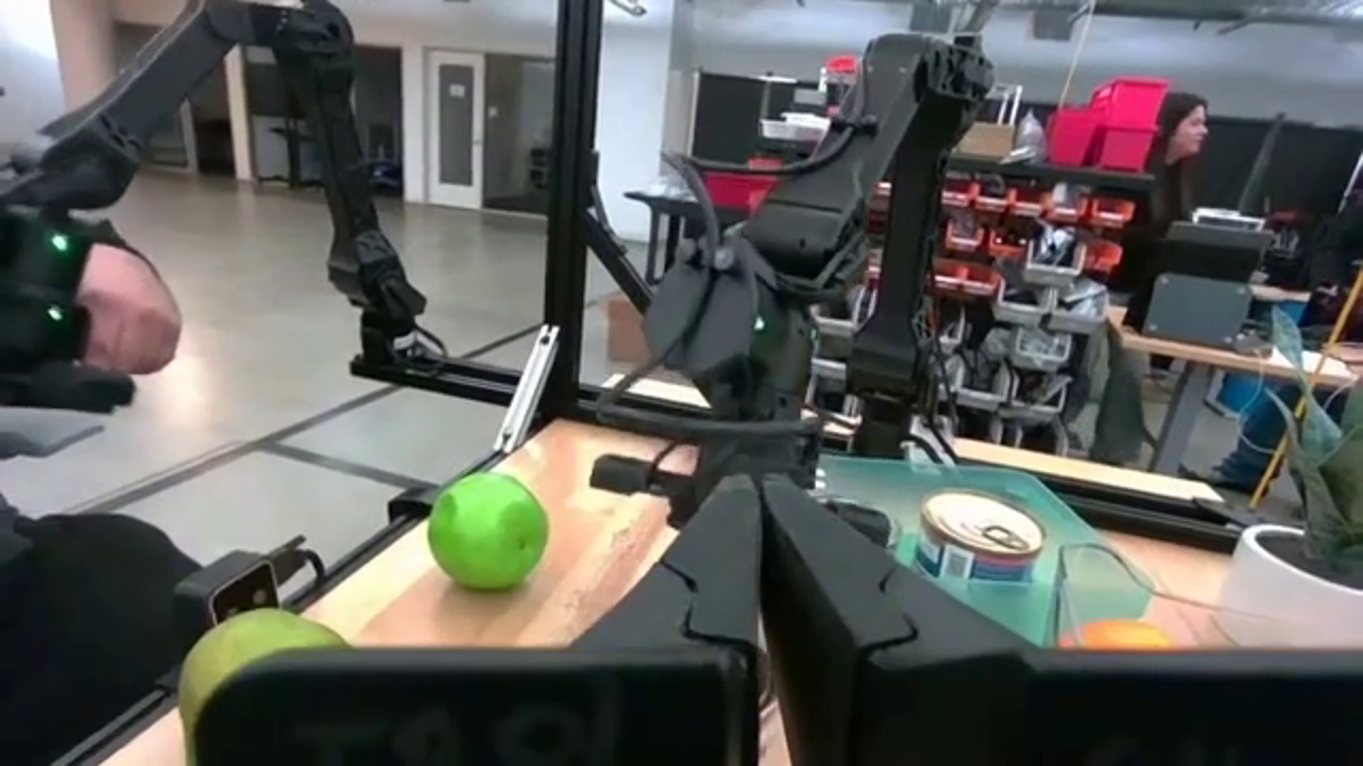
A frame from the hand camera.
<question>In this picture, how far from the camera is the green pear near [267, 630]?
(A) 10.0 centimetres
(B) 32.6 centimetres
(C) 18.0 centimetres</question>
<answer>(B)</answer>
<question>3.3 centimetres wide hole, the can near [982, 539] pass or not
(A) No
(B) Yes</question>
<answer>(A)</answer>
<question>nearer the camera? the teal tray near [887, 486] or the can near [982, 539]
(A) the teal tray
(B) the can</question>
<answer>(B)</answer>
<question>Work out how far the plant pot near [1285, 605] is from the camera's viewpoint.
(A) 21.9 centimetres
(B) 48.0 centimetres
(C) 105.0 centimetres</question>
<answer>(B)</answer>
